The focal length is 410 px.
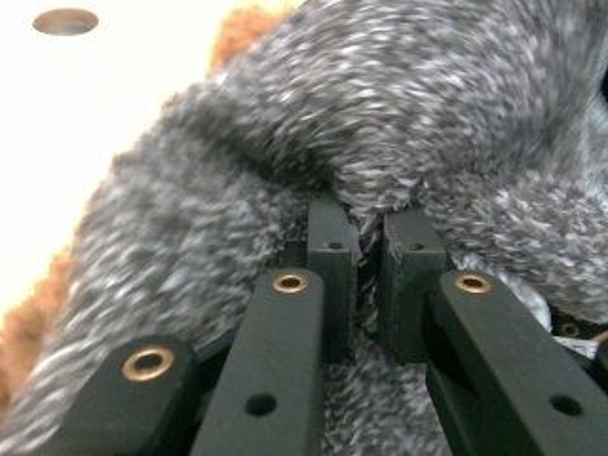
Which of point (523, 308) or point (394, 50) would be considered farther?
point (394, 50)

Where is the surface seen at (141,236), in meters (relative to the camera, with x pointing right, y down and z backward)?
(-0.036, 0.002, -0.094)

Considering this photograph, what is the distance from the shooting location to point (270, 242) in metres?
0.102

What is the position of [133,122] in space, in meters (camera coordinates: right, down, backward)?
(-0.117, -0.073, -0.294)

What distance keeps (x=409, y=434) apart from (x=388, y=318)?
2.9cm

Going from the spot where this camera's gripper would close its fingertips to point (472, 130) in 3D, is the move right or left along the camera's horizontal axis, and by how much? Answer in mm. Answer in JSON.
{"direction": "right", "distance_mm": 28}

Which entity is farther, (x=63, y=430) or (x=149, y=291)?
(x=149, y=291)

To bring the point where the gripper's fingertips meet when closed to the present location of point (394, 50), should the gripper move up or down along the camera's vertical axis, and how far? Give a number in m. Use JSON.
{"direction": "up", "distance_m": 0.037}

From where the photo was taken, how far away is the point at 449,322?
70mm

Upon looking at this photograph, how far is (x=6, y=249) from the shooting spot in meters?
0.228

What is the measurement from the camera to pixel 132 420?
0.053m

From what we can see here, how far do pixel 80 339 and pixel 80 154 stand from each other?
8.60 inches

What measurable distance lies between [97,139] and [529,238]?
27.1 cm

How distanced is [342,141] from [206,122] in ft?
0.109

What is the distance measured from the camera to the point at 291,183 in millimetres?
106

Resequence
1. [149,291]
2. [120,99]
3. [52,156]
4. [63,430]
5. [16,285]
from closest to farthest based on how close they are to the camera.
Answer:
[63,430]
[149,291]
[16,285]
[52,156]
[120,99]

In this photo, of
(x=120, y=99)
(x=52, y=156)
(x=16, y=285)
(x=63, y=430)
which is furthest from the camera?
(x=120, y=99)

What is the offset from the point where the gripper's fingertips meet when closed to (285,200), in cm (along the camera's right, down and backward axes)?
(-1.7, -0.2, 0.1)

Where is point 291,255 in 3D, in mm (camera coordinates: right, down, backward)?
(-3, 6, -96)

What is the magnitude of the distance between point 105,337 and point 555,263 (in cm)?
10.7

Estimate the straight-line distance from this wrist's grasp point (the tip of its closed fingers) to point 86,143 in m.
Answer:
0.236

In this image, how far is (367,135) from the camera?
95 mm

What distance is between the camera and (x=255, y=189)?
103 mm

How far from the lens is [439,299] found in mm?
74

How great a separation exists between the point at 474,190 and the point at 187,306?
0.075 m

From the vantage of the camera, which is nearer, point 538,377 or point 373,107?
point 538,377

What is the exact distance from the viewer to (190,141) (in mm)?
102
